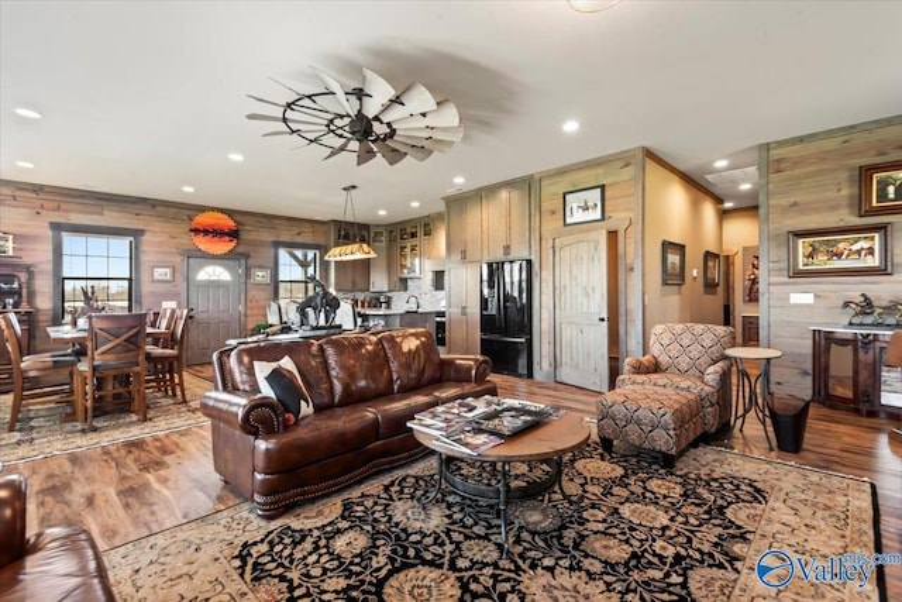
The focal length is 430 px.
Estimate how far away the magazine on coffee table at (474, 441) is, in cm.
212.9
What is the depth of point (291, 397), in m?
2.619
